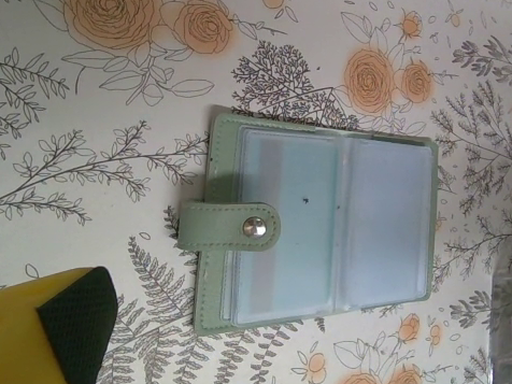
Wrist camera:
Prompt: The round metal snap at x=254, y=227: left or right of the hand?
Response: left

Prompt: How far to the left or right of where the gripper is pointing is the strap at x=211, y=227 (cm)?
Response: 4.4 centimeters left

Prompt: Along the gripper's pointing direction, how far is the fingertip plane from the round metal snap at x=254, y=227 (cm)?
Response: 8.0 centimeters

Prompt: If you want to line up with the card holder at x=342, y=200, is it a left or a right move?
Response: right

Prompt: Would the hand remain short of the strap at x=211, y=227 following a 4.9 centimeters forward move along its axis? Yes or no?
Response: yes

